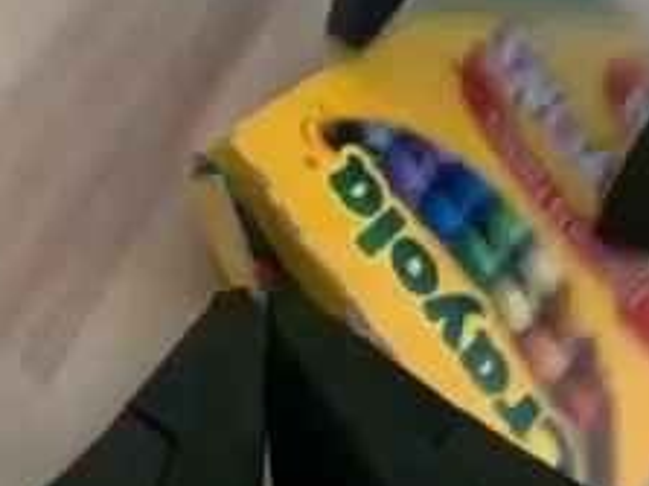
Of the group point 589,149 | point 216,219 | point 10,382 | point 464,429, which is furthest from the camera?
point 589,149

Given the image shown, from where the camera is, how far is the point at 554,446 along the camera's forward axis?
12.8 centimetres

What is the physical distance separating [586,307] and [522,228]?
0.54 inches

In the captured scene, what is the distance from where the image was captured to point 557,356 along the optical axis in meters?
0.135

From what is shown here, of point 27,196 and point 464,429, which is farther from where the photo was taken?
point 27,196

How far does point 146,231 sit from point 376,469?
0.176 ft

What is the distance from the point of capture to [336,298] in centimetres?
12.1

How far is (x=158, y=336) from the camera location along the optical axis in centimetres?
10.8

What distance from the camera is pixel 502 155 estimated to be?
0.471 ft

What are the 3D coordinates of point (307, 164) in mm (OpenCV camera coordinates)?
(-3, -10, 126)

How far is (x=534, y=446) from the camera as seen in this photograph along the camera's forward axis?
12.7 cm

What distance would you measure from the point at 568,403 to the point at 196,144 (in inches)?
2.34

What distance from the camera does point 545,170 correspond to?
14.7 cm

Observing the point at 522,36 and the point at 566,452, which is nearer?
the point at 566,452

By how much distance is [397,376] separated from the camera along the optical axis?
85mm

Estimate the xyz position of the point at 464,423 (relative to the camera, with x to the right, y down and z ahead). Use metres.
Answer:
(0.010, 0.014, 0.076)

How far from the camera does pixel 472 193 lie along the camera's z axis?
0.138 m

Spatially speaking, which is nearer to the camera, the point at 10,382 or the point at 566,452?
the point at 10,382

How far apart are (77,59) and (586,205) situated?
7.9cm

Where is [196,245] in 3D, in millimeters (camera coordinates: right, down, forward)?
(-16, 0, 115)

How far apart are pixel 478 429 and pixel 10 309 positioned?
53 millimetres

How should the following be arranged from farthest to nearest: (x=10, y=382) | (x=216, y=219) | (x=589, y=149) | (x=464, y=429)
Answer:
1. (x=589, y=149)
2. (x=216, y=219)
3. (x=10, y=382)
4. (x=464, y=429)

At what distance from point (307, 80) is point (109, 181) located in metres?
0.034
